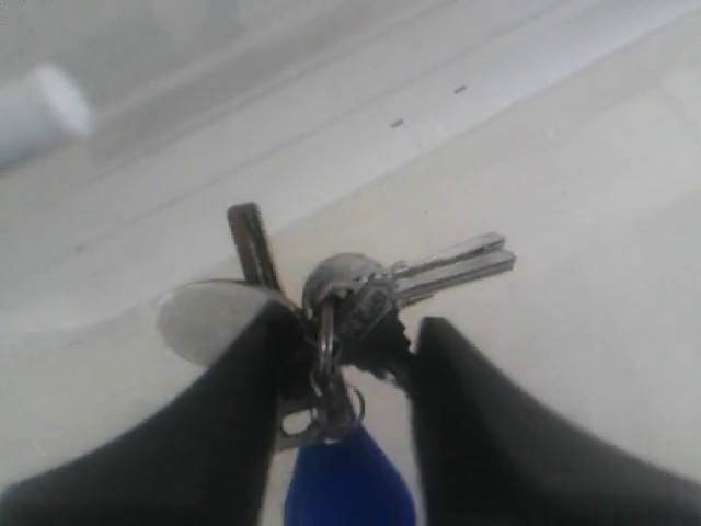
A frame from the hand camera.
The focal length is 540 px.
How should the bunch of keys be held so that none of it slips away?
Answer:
Grip it firmly by the ring
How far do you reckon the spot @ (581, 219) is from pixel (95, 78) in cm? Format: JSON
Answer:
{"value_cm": 21.6}
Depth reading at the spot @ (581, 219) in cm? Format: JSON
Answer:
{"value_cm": 22.0}
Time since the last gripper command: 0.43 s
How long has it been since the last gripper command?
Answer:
0.43 s
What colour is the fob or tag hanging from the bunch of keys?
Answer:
Dark blue
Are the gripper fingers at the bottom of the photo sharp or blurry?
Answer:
Blurry
